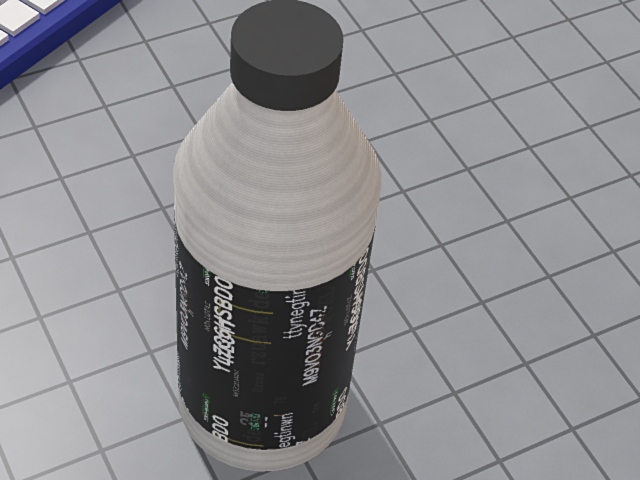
<question>Judging from the image, how far is pixel <47, 94> from the bottle seen at <272, 245>?
(a) 51 cm
(b) 109 cm
(c) 24 cm
(d) 11 cm</question>
<answer>(c) 24 cm</answer>
<question>Does the camera see pixel <397, 7> at a greater distance than the bottle seen at <272, 245>?
(a) Yes
(b) No</question>
<answer>(a) Yes</answer>
<question>Hey, which is nearer the camera, pixel <124, 419> or pixel <313, 63>?
(a) pixel <313, 63>
(b) pixel <124, 419></question>
<answer>(a) pixel <313, 63></answer>
<question>Tell me the distance from the viewpoint to pixel <172, 395>.
(a) 145 cm
(b) 249 cm
(c) 49 cm
(d) 84 cm</question>
<answer>(c) 49 cm</answer>
<question>For this image, is the camera closer to pixel <259, 230> or not, when compared with pixel <47, 94>?
(a) No
(b) Yes</question>
<answer>(b) Yes</answer>
